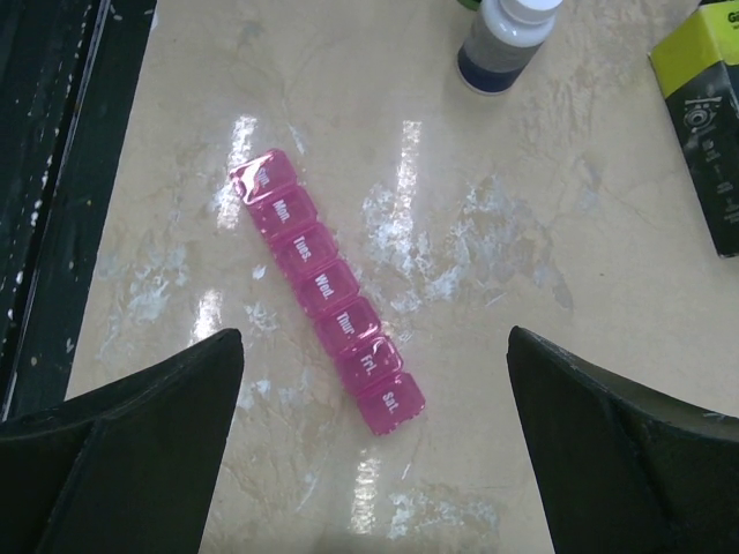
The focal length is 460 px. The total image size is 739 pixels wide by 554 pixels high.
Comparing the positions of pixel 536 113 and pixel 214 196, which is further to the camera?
pixel 536 113

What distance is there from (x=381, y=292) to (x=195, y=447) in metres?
0.22

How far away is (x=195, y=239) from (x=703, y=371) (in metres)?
0.39

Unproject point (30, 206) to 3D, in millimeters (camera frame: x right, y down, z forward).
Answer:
(-231, -52, 298)

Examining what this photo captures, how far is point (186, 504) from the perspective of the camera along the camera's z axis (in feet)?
0.35

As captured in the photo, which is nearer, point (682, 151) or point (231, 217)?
point (231, 217)

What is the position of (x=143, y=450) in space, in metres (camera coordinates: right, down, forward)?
(-0.045, 0.032, 0.086)

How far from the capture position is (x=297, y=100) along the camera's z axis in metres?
0.33

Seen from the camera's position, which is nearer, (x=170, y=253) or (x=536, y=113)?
(x=170, y=253)

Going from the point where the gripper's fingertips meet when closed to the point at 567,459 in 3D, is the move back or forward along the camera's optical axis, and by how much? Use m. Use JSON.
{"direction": "back", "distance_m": 0.048}

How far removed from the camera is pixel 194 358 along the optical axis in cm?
11.3

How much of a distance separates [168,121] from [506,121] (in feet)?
0.82

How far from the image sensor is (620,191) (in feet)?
1.17

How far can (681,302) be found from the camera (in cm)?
34.9

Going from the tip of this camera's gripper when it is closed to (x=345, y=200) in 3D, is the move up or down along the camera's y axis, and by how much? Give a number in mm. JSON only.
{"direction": "up", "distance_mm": 78}

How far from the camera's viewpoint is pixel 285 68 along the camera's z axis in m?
0.34

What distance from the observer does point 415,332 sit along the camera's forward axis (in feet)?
1.05

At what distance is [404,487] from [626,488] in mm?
250

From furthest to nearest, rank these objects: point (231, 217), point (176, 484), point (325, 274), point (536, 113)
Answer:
1. point (536, 113)
2. point (231, 217)
3. point (325, 274)
4. point (176, 484)

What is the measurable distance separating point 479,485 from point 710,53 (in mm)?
350

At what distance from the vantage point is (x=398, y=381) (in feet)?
0.96

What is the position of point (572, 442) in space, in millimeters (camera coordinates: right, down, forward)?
(43, 35, 99)

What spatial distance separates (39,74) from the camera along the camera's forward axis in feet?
1.02

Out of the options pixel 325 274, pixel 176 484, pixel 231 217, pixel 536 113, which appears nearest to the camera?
pixel 176 484

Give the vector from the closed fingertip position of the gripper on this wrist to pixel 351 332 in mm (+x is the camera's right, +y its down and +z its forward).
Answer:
(-16, 14, 144)

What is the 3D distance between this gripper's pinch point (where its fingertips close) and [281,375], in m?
0.17

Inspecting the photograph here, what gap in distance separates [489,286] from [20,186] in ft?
1.07
